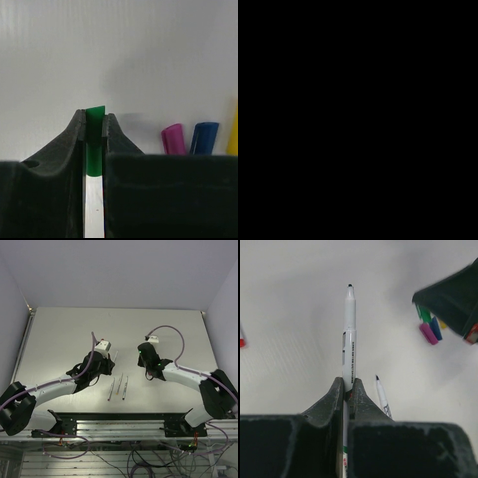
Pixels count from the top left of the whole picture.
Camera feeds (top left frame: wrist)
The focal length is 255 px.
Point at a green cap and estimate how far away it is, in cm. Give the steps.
Position in the image: (94, 150)
Edge pixels: (93, 176), (95, 107)
Size in pixels = √((95 - 93)² + (176 - 107)²) = 69 px
Actual size ≈ 3.7 cm
Depth = focal length × actual size / size in pixels = 255 × 3.7 / 69 = 13.7 cm
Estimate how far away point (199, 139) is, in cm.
17.6
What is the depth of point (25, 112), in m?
0.187
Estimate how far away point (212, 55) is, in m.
0.177
